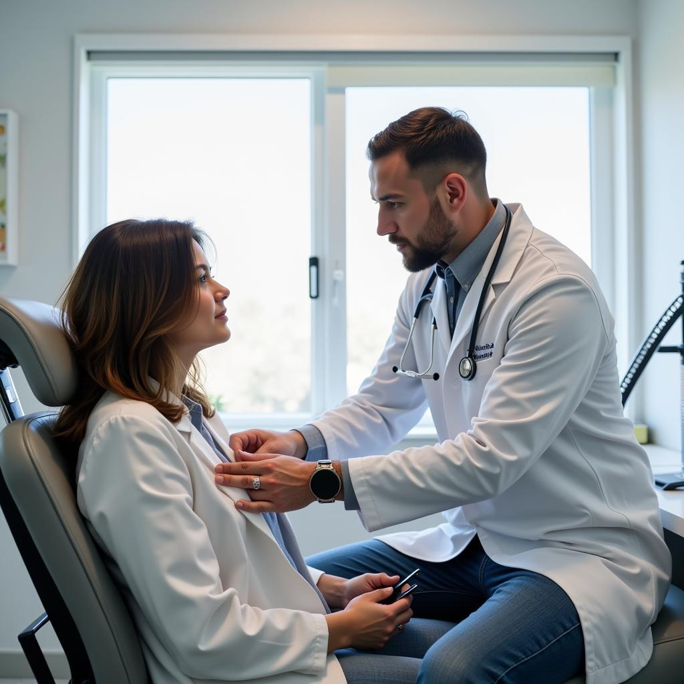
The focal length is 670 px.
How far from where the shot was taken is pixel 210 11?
90.7 inches

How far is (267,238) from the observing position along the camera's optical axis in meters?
2.48

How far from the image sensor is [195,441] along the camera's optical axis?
1133 mm

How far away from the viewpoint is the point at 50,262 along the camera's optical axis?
91.7 inches

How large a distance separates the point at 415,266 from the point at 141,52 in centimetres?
144

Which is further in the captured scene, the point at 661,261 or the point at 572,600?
the point at 661,261

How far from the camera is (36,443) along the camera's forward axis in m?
0.98

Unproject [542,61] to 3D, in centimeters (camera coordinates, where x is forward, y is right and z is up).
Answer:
(235, 70, 99)

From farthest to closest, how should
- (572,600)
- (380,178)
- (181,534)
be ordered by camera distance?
(380,178), (572,600), (181,534)

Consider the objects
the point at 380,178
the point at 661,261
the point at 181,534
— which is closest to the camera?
the point at 181,534

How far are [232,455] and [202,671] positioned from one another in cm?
42

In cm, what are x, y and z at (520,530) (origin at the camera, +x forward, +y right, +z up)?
(128, 34, -36)

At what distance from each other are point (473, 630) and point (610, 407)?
514 mm

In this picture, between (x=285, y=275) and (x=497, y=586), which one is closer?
(x=497, y=586)

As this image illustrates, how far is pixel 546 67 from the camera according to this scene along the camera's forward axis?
2.39 m

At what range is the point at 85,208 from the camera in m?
2.40

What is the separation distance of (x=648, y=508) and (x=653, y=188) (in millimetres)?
1407

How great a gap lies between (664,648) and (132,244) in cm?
118

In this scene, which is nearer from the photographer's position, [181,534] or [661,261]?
[181,534]

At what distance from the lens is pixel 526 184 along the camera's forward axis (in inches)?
97.8

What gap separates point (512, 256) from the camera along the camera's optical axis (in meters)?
1.39

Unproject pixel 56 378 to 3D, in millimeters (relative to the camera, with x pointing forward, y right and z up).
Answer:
(1007, -429, -55)

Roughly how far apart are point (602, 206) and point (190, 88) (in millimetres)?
1580
